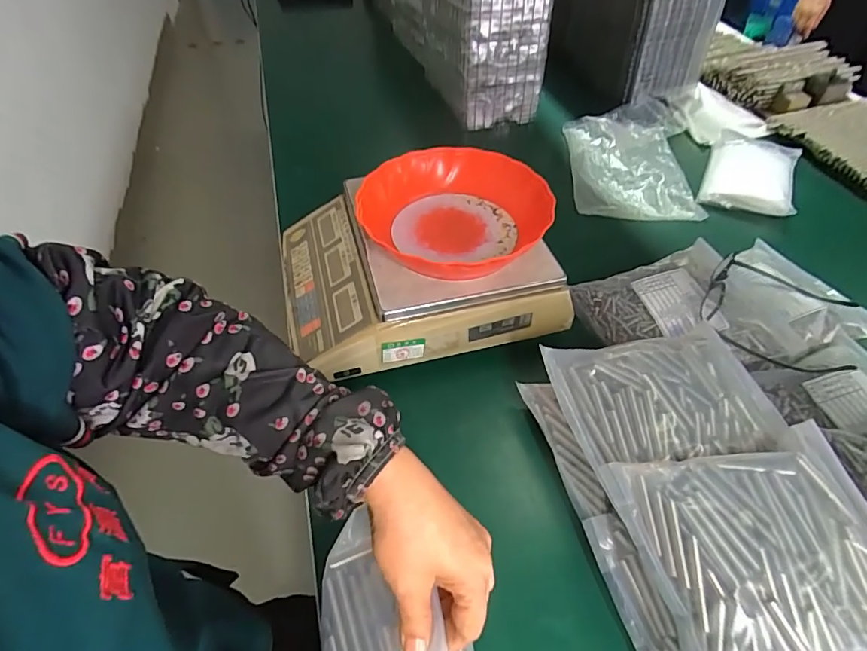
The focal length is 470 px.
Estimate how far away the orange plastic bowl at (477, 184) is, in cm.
54.0
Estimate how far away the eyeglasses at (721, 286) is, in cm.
54.3
